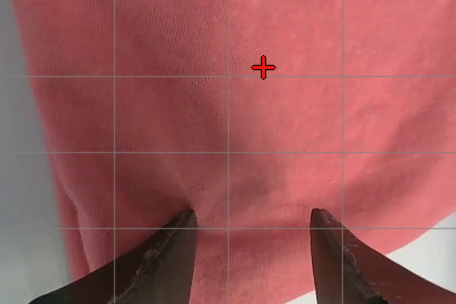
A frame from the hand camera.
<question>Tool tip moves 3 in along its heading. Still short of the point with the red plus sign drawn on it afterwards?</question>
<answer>No</answer>
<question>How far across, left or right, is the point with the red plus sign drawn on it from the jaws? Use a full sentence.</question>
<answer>The sideways correction needed to align the end effector with the point with the red plus sign drawn on it is 0.2 in to the right.</answer>
